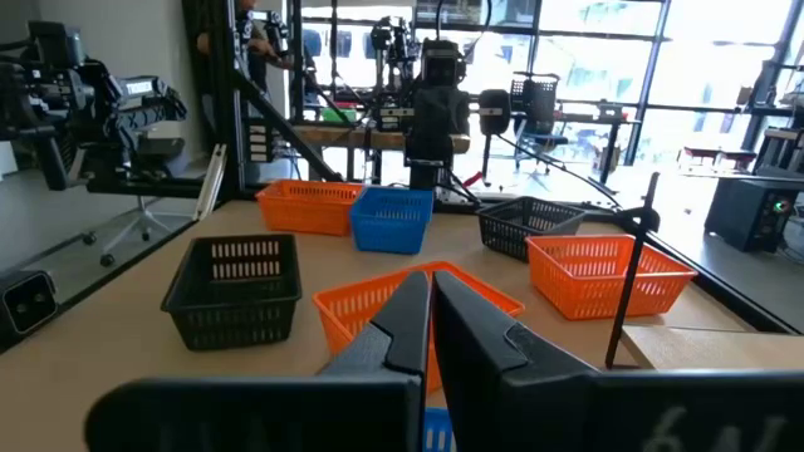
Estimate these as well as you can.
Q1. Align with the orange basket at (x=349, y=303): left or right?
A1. left

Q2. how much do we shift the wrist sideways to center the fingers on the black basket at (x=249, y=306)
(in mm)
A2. left by 146 mm

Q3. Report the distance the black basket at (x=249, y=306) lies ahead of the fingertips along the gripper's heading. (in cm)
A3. 22.1 cm

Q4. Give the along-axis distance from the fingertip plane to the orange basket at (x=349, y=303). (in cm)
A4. 24.5 cm

